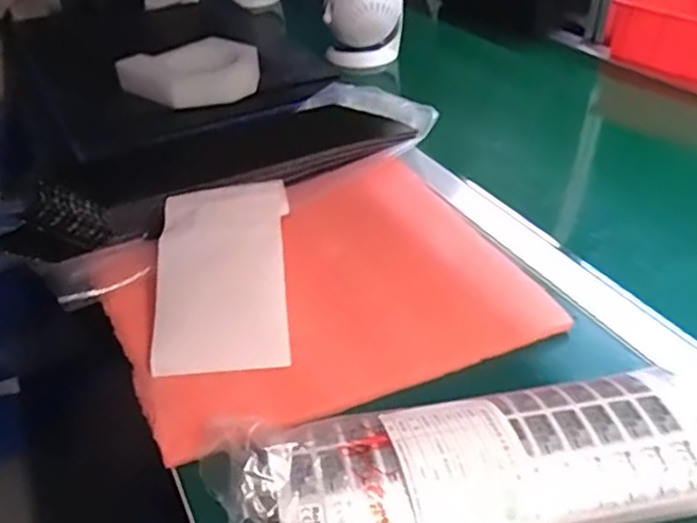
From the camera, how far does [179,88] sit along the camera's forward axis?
0.801 meters

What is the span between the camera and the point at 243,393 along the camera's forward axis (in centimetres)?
46.1

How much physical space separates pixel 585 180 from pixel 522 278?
0.722 meters

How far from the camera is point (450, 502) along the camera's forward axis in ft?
1.264

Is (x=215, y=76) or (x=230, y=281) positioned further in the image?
(x=215, y=76)

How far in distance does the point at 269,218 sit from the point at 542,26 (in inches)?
35.17

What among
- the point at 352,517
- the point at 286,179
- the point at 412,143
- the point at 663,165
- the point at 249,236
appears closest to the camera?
the point at 352,517

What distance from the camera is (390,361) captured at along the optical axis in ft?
1.633

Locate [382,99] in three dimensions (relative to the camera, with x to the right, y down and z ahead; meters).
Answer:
(0.039, -0.190, 0.778)

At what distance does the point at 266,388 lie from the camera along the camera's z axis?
0.469m

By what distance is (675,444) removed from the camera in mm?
412

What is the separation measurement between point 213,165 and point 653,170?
71.9cm

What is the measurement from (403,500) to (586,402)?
0.143m

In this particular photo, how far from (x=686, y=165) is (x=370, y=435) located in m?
0.847

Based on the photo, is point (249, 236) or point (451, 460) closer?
point (451, 460)

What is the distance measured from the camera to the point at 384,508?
381mm

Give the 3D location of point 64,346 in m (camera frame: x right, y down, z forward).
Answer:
(-0.530, 0.159, 1.208)

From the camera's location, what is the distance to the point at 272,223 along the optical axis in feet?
1.840

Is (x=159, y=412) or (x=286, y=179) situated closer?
(x=159, y=412)

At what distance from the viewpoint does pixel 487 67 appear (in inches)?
51.86

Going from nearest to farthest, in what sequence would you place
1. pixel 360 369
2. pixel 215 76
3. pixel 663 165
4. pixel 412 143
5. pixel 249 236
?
pixel 360 369 < pixel 249 236 < pixel 412 143 < pixel 215 76 < pixel 663 165

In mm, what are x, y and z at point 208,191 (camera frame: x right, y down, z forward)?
(-128, -63, 595)

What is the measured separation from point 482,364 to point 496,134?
902 mm
